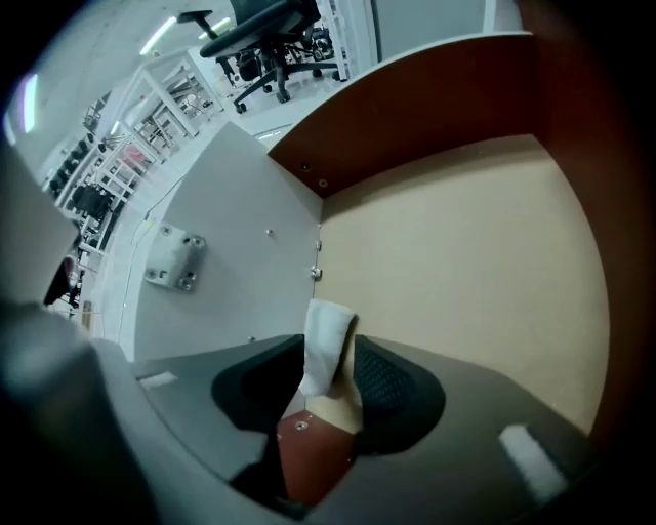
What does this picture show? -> A wide-angle view from a gripper holding a small white item over a compartment like an open drawer, with a bright workspace behind it.
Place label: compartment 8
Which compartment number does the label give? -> The label gives compartment 8.
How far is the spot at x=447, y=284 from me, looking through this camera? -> Approximately 9.5 cm
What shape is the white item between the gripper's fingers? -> It is an elongated, roughly rectangular shape with rounded edges.
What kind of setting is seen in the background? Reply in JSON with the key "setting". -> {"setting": "bright indoor workspace"}
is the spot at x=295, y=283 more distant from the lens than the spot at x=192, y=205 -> Yes
